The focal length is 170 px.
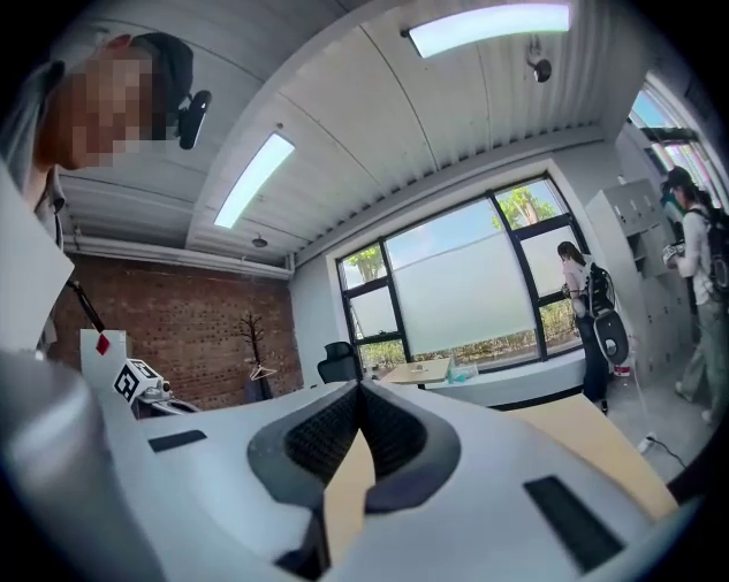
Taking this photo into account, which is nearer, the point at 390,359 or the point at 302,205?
the point at 302,205

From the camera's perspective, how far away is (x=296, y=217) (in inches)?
92.30

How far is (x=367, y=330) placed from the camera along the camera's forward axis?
2732mm

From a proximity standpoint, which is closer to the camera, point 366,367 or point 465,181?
point 465,181

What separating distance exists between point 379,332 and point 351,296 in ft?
2.569

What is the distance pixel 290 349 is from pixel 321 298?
119.3 centimetres

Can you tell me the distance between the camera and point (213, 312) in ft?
7.124

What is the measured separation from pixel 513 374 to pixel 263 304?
3.852 meters

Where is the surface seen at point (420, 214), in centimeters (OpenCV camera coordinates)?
(80.8, -109.7, 234.6)

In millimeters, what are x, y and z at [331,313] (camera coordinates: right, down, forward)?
(-551, 371, 2829)

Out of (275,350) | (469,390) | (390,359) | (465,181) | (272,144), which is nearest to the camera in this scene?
(272,144)

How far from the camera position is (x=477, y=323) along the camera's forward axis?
6.287ft

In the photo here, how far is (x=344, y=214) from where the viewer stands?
254.7 cm

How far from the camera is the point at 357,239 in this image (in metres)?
2.709

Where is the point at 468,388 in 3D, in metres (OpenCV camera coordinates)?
(1.160, 1.066, 1.626)

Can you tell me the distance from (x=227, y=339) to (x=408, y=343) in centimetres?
272.4

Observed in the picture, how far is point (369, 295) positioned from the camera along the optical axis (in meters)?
2.778

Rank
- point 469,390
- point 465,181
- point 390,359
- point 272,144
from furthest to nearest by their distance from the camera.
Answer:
point 390,359 > point 465,181 > point 469,390 > point 272,144

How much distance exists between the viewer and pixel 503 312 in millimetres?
1755

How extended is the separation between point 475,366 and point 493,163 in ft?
7.985

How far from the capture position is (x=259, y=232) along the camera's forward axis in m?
2.407

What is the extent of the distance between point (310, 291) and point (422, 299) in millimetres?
1968

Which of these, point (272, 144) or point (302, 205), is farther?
point (302, 205)
